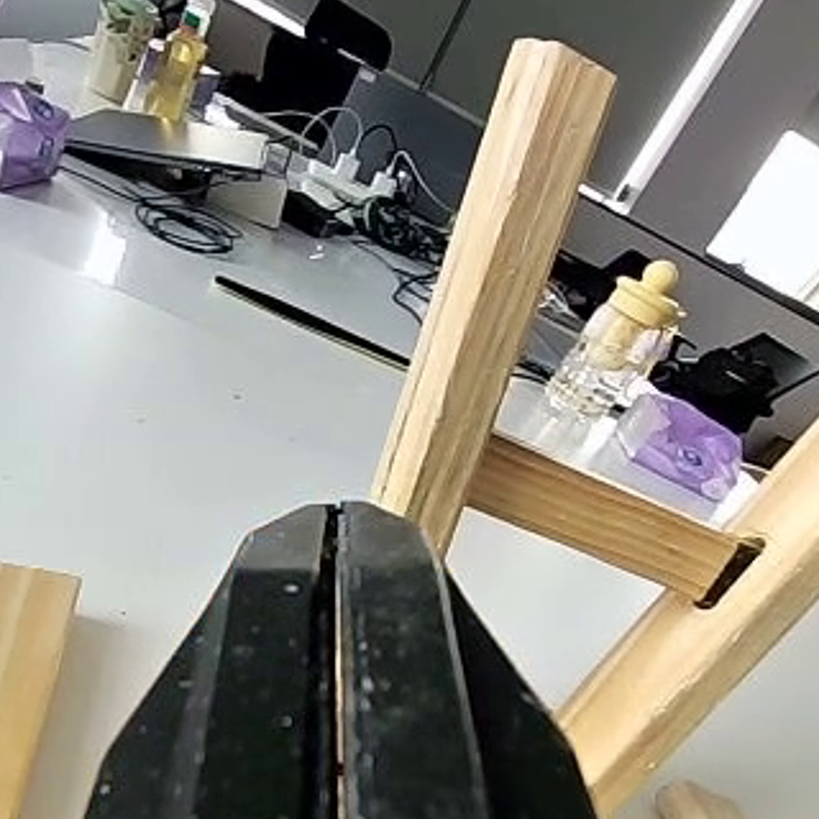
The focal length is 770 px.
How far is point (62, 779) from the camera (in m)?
0.23
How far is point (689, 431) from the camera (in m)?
0.85
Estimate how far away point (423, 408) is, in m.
0.21
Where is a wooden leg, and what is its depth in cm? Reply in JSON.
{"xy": [548, 116], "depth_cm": 18.4}
